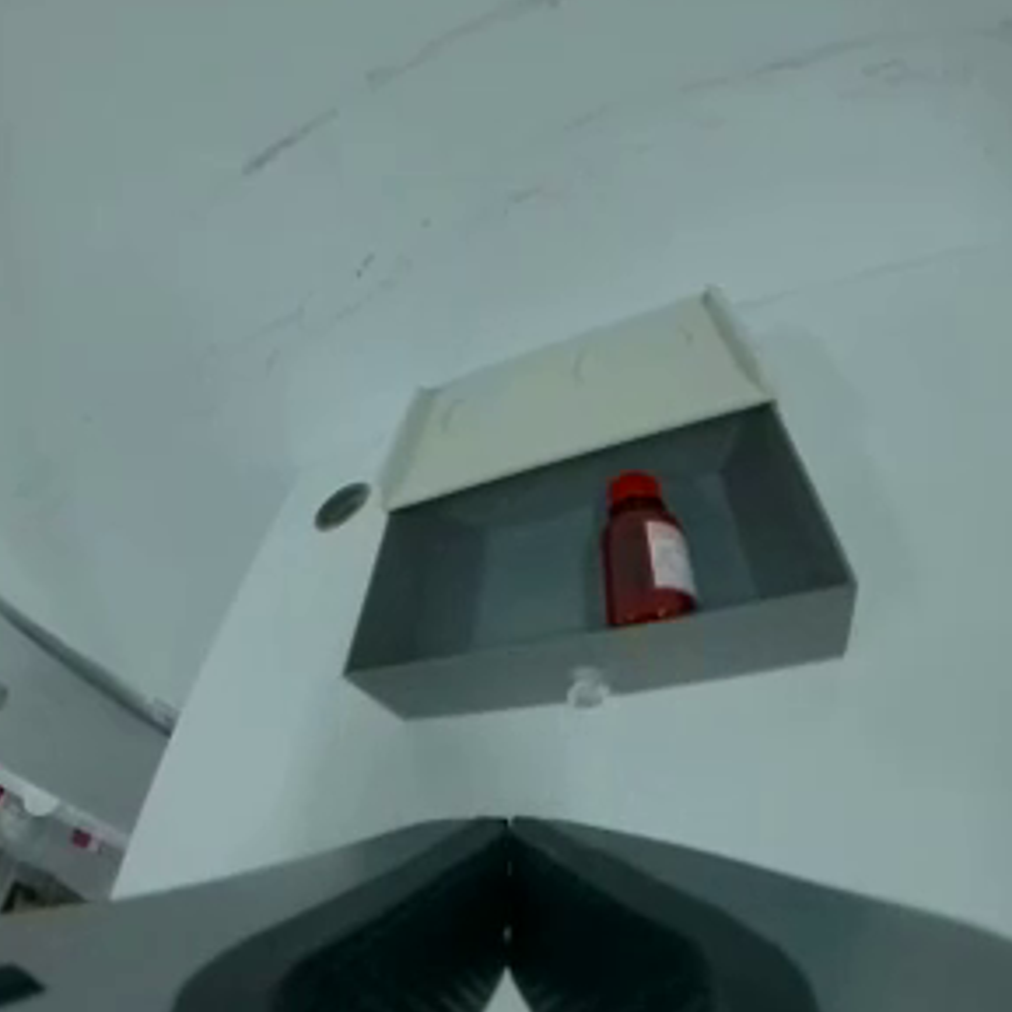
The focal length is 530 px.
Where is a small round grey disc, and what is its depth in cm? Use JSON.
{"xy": [341, 502], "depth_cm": 51.6}
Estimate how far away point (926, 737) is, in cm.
16.9
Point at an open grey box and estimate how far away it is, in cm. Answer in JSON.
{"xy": [579, 660], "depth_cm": 22.2}
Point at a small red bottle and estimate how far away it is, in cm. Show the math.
Position in the image: (646, 548)
Endpoints: (600, 549), (684, 544)
Size in pixels = sqrt((684 - 600)**2 + (549 - 544)**2) = 84 px
True size ~ 4.0 cm
Depth = focal length * true size / size in pixels = 530 * 4.0 / 84 = 25.2 cm
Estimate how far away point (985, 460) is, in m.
0.231
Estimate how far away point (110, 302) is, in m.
0.467
